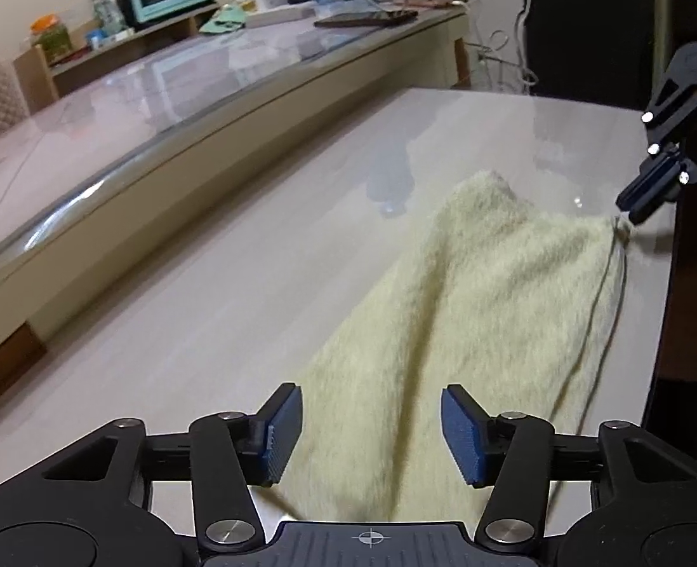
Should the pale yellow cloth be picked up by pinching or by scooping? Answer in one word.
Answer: Pinching
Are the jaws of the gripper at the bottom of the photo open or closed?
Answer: They are open.
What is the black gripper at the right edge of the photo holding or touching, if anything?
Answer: It appears to be at the corner of the pale yellow cloth, but it isn't clear whether it is gripping it.
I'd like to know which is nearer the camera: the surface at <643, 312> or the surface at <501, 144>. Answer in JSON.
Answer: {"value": "surface at <643, 312>"}
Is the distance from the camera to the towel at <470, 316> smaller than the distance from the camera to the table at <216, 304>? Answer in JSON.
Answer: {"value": true}
